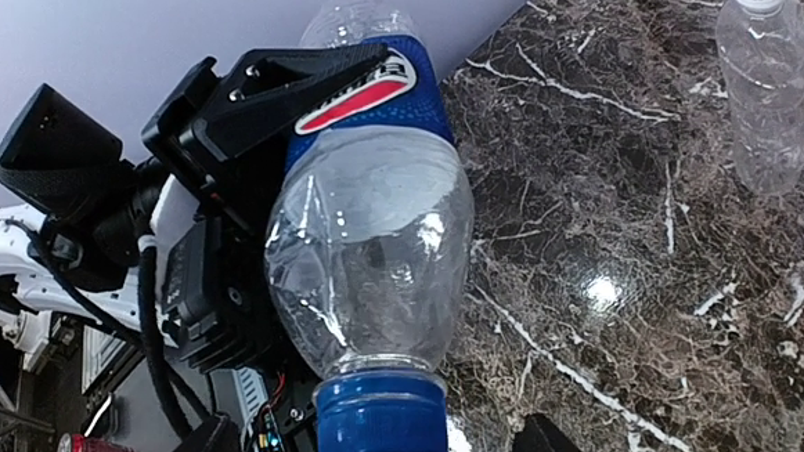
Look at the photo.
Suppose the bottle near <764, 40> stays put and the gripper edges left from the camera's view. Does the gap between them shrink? no
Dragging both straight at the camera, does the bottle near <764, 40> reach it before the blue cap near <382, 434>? no
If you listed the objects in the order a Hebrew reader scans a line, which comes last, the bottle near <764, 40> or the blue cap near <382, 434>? the blue cap
